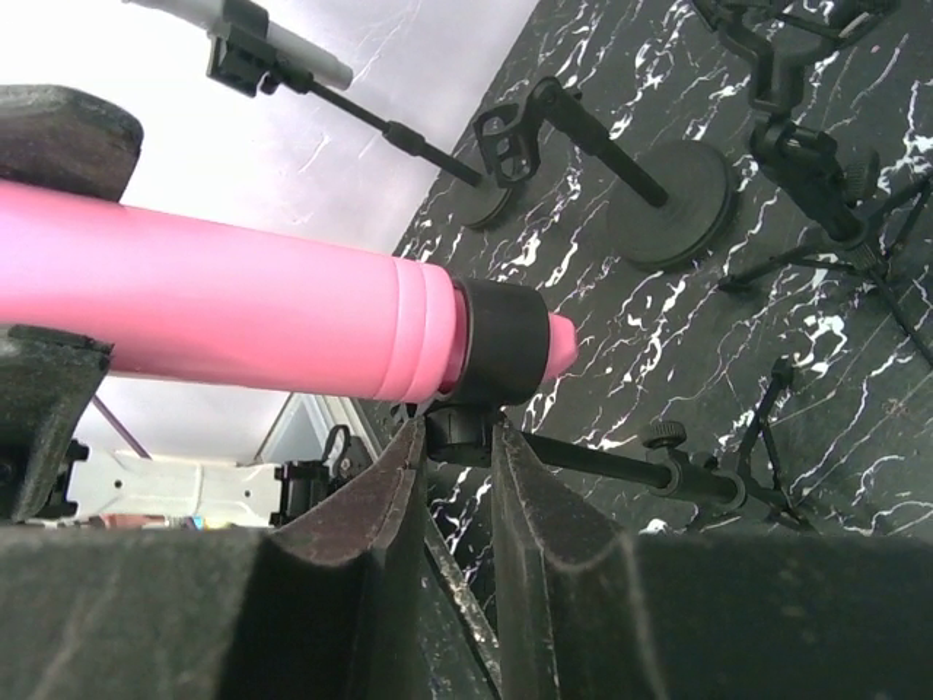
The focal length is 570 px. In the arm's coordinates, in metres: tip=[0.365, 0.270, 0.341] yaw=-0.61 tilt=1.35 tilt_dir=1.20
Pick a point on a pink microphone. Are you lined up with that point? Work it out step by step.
Pink microphone: at (206, 302)
Where the gripper would land if lowered vertically: (461, 431)
Error right in the image ≈ 0.010 m (as if seen from straight overhead; perspective puts the point's pixel left of the landing spot)
Error up in the image ≈ 0.008 m
Image right, in the arm's axes = (cos(yaw), sin(yaw)) = (cos(-0.61), sin(-0.61)) = (0.820, -0.573)
Image up, in the arm's axes = (-sin(yaw), cos(yaw)) = (0.573, 0.820)
Move = error right × image right + error up × image up = 0.010 × (0.820, -0.573) + 0.008 × (0.573, 0.820) = (0.013, 0.001) m
Goal = tip + move = (0.365, 0.270) + (0.013, 0.001) = (0.378, 0.271) m
Length of the move = √(0.013² + 0.001²) = 0.013 m
Lined up (within 0.02 m)? 0.013 < 0.02, so yes
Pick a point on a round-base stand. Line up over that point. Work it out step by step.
Round-base stand: at (665, 236)
Where the gripper would land if lowered vertically: (461, 431)
Error right in the image ≈ -0.072 m (as if seen from straight overhead; perspective puts the point's pixel right of the landing spot)
Error up in the image ≈ 0.234 m
Image right, in the arm's axes = (cos(yaw), sin(yaw)) = (cos(-0.61), sin(-0.61)) = (0.820, -0.573)
Image up, in the arm's axes = (-sin(yaw), cos(yaw)) = (0.573, 0.820)
Move = error right × image right + error up × image up = -0.072 × (0.820, -0.573) + 0.234 × (0.573, 0.820) = (0.075, 0.233) m
Goal = tip + move = (0.365, 0.270) + (0.075, 0.233) = (0.440, 0.503) m
Length of the move = √(0.075² + 0.233²) = 0.245 m
Lined up already (within 0.02 m)? 0.245 ≥ 0.02, so no
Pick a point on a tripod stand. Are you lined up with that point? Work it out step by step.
Tripod stand: at (795, 156)
Where the gripper would land if lowered vertically: (461, 431)
Error right in the image ≈ 0.065 m
Error up in the image ≈ 0.126 m
Image right, in the arm's axes = (cos(yaw), sin(yaw)) = (cos(-0.61), sin(-0.61)) = (0.820, -0.573)
Image up, in the arm's axes = (-sin(yaw), cos(yaw)) = (0.573, 0.820)
Move = error right × image right + error up × image up = 0.065 × (0.820, -0.573) + 0.126 × (0.573, 0.820) = (0.125, 0.066) m
Goal = tip + move = (0.365, 0.270) + (0.125, 0.066) = (0.490, 0.336) m
Length of the move = √(0.125² + 0.066²) = 0.141 m
Lined up (within 0.02 m)? 0.141 ≥ 0.02, so no
